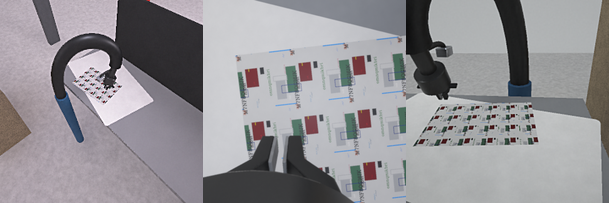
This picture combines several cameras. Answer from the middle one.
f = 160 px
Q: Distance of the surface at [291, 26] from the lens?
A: Its depth is about 16.7 centimetres.
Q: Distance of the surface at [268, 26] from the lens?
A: Its depth is about 16.6 centimetres.
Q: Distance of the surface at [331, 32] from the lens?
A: Its depth is about 16.9 centimetres.
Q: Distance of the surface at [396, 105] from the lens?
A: Its depth is about 17.3 centimetres.
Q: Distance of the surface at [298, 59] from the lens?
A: Its depth is about 16.8 centimetres.
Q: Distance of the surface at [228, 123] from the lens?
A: Its depth is about 16.8 centimetres.
